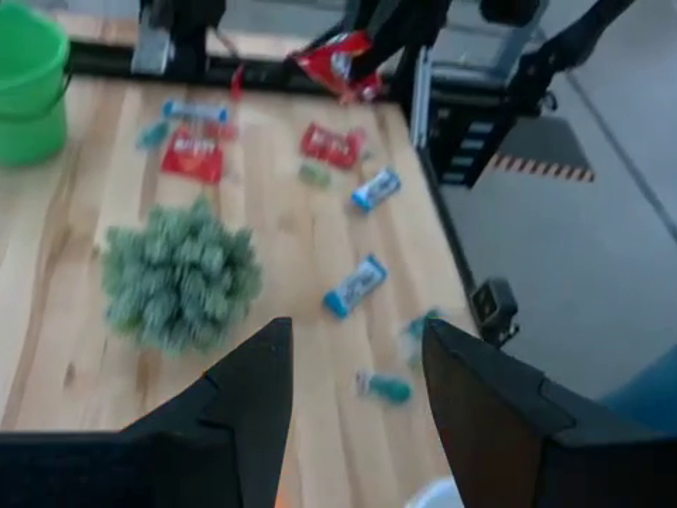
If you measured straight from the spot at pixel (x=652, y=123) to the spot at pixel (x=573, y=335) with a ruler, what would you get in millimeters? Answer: ~1791 millimetres
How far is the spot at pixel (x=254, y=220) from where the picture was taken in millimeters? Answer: ~583 millimetres
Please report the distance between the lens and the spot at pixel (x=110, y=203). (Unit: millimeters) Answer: ~549 millimetres
